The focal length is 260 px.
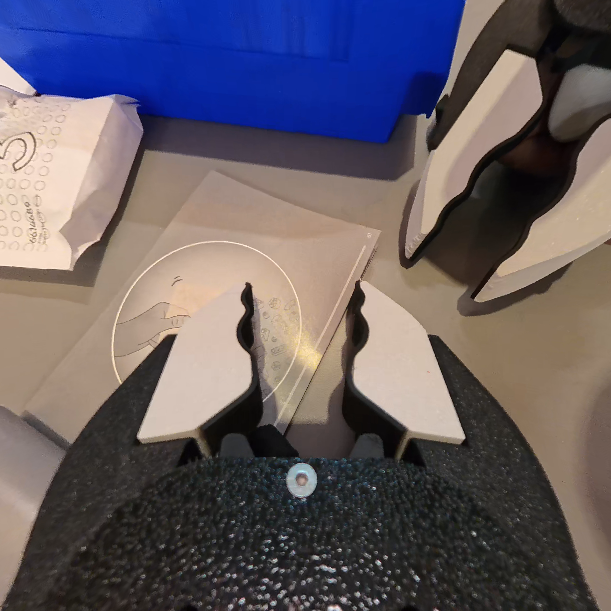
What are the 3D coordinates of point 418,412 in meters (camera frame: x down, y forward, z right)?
(0.027, 0.065, 0.029)

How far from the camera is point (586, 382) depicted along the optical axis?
0.138 meters

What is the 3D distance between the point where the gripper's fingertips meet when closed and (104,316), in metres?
0.120

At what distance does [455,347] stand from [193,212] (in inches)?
7.22

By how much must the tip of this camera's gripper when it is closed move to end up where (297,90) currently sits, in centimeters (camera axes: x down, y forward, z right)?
(-11.9, 1.1, -0.4)

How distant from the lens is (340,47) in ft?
0.419

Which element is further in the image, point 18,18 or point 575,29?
point 18,18

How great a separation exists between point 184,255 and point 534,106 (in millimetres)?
186

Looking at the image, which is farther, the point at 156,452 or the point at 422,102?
the point at 422,102

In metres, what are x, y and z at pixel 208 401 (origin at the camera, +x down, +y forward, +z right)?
(0.025, 0.068, -0.026)

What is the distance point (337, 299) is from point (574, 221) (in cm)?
10.7

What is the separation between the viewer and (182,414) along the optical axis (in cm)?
6.4

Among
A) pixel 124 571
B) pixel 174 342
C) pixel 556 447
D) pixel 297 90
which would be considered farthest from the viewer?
pixel 297 90

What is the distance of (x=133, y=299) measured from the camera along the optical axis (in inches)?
6.07

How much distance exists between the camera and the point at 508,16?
10.4cm

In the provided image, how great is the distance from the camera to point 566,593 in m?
0.040

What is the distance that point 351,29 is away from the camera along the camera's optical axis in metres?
0.119

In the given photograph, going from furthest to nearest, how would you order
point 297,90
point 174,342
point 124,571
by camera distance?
point 297,90, point 174,342, point 124,571

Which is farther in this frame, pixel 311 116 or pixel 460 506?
pixel 311 116

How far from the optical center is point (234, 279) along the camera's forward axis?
157mm

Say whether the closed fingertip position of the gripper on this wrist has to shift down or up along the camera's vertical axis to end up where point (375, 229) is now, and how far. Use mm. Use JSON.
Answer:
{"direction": "up", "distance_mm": 39}

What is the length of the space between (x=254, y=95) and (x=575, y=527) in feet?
0.950

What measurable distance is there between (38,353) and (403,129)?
0.278 metres

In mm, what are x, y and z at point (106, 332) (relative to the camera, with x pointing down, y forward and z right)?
(15, 148, -115)

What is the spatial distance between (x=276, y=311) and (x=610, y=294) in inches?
7.79

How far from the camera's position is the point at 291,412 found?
134mm

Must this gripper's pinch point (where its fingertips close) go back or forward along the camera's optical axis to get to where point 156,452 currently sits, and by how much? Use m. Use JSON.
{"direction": "back", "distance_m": 0.086}
